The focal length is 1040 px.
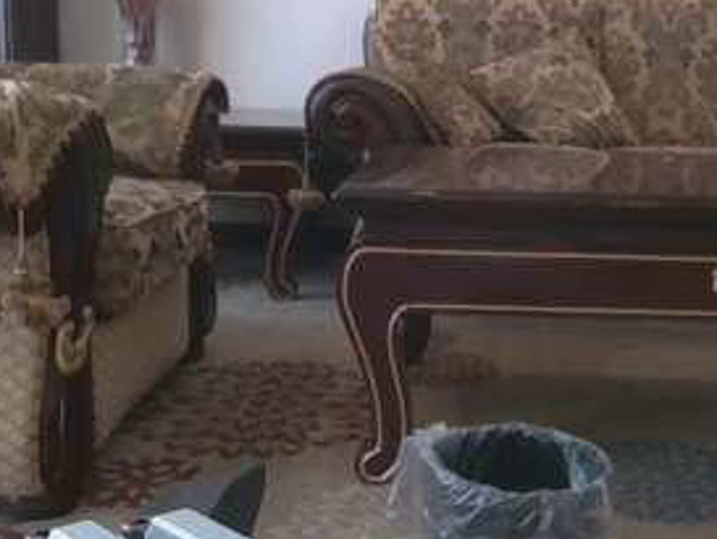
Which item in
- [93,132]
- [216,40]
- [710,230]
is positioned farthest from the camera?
[216,40]

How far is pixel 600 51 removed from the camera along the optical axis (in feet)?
10.925

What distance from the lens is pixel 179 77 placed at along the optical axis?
91.85 inches

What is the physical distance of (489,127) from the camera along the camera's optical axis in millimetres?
3028

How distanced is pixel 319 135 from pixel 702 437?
1367 millimetres

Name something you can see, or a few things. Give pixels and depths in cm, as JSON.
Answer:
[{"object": "bin", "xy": [502, 498], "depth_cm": 110.2}]

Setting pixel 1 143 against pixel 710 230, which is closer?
pixel 1 143

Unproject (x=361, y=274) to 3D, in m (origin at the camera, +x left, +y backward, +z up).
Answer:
(-0.008, -1.718, -0.008)

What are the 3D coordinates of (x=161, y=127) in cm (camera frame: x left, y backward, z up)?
(41.8, -226.6, 30.6)

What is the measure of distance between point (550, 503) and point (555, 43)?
2432mm

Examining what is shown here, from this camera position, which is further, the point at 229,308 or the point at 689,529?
the point at 229,308

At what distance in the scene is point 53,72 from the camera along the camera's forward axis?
7.754 ft

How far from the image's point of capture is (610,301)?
5.540ft

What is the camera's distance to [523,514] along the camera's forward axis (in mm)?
1090

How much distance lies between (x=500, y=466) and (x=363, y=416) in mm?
829

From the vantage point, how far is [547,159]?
2210 mm

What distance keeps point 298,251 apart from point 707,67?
4.782ft

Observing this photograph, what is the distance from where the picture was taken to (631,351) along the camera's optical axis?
257.7cm
